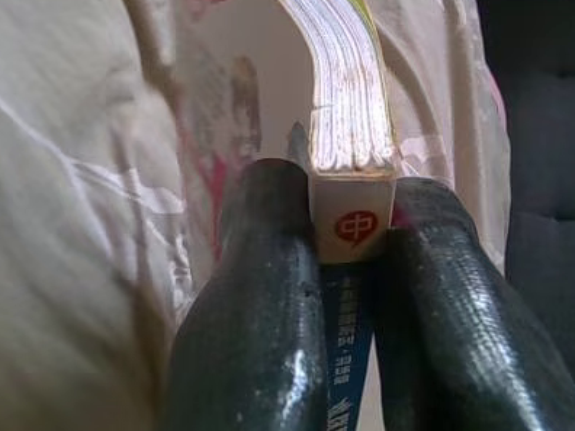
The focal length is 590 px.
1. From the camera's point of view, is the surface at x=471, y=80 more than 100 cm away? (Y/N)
N
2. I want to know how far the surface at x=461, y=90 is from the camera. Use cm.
Around 48.4 cm
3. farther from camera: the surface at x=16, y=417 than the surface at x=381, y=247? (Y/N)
Y
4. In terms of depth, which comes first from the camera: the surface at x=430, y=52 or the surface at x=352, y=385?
The surface at x=352, y=385
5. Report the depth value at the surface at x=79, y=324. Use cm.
Around 23.9 cm
